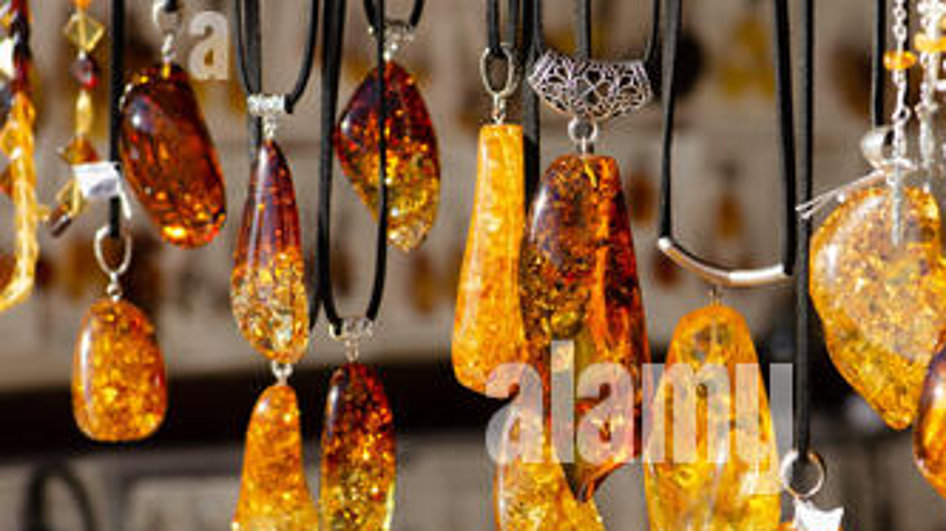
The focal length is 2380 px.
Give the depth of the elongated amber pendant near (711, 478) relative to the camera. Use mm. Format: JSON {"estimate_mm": 393}
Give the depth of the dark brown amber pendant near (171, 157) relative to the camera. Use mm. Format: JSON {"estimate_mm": 442}
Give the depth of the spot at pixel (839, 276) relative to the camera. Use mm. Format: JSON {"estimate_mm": 389}
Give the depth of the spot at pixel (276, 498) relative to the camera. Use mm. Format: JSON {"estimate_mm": 461}
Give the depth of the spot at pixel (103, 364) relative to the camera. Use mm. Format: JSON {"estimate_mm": 478}
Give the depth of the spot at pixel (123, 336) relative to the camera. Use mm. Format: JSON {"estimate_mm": 480}
